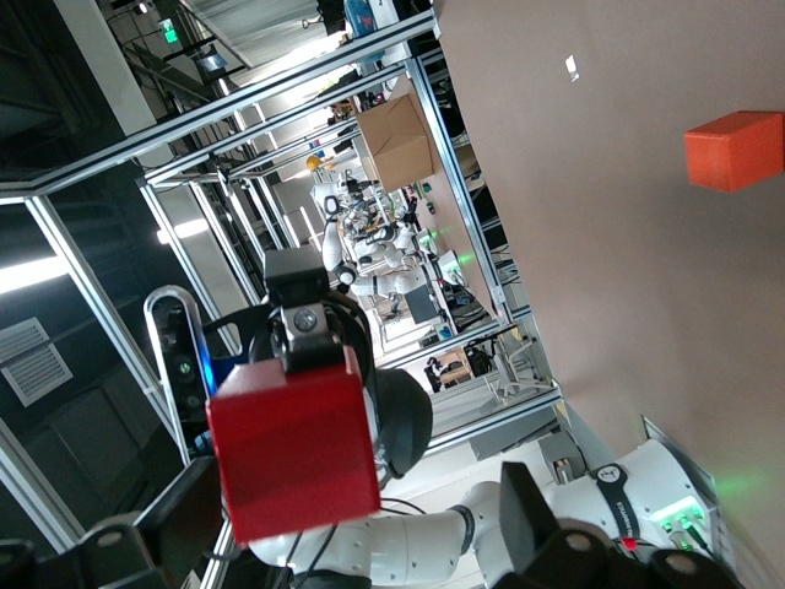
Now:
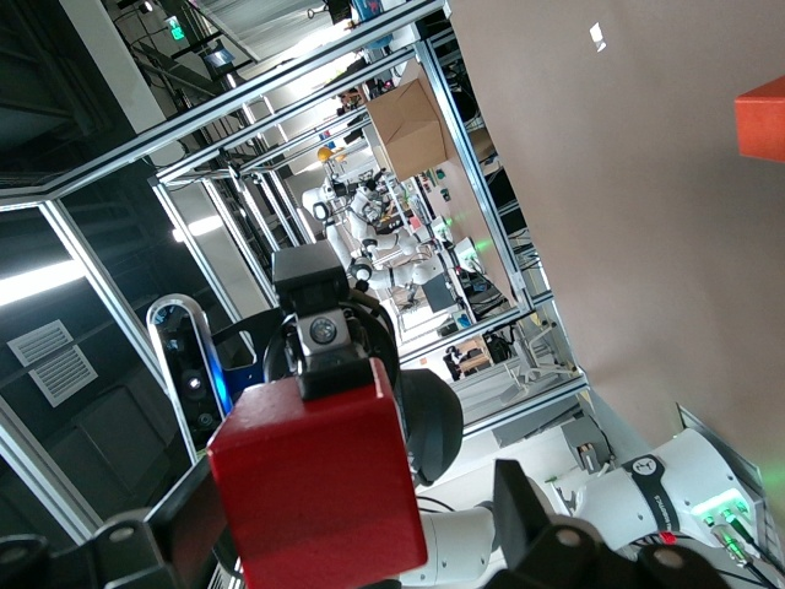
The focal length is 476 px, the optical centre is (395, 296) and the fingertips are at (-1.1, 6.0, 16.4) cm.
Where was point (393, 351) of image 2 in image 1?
[368, 349]
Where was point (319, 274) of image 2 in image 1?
[304, 273]
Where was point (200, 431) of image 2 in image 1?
[187, 415]
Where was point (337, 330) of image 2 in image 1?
[317, 320]
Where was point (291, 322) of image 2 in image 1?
[276, 316]
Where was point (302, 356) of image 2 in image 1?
[286, 341]
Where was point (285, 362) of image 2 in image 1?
[269, 349]
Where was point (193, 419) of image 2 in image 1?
[181, 401]
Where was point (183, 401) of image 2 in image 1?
[173, 384]
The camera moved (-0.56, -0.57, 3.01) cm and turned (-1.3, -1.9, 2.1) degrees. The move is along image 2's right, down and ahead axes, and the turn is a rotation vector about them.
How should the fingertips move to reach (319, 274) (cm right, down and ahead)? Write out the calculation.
Match in image 1: (304, 273)
Lens distortion: small
With the camera's turn undone = (304, 273) rotated by (1.3, 1.9, -2.1) degrees = (319, 265)
Shift in y = 265 − 274 = -9 px, too small to triangulate
Depth by eye ≈ 17.8 cm
Right of the camera = (x − centre x) × depth / focal length = (319 − 395) × 17.8 / 476 = -2.8 cm
Down from the camera = (y − centre y) × depth / focal length = (274 − 296) × 17.8 / 476 = -0.8 cm
Offset = (right, down, depth) − fingertips = (-2.8, -0.8, 17.8) − (-1.1, 6.0, 16.4) = (-1.7, -6.8, 1.4) cm
Would the fingertips close on that exact spot? no
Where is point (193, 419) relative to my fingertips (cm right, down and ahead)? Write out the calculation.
Match in image 1: (181, 401)
Lens distortion: small
With the camera's turn undone = (181, 401) rotated by (1.3, 1.9, -2.1) degrees = (204, 396)
Shift in y = 396 − 419 = -23 px
Pixels from centre = 396 − 296 = 100 px
Depth = (focal length × move down − pixels from centre × move ahead) / shift = (476 × (-0.57) − 100 × 3.01) / (-23) = (-271.32 − 301) / (-23) = -572.32 / (-23) = 24.9 cm
Right of the camera = (x − centre x) × depth / focal length = (193 − 395) × 24.9 / 476 = -10.6 cm
Down from the camera = (y − centre y) × depth / focal length = (419 − 296) × 24.9 / 476 = 6.4 cm
Offset = (right, down, depth) − fingertips = (-10.6, 6.4, 24.9) − (-1.1, 6.0, 16.4) = (-9.5, 0.4, 8.5) cm
Would the fingertips close on that exact spot? no
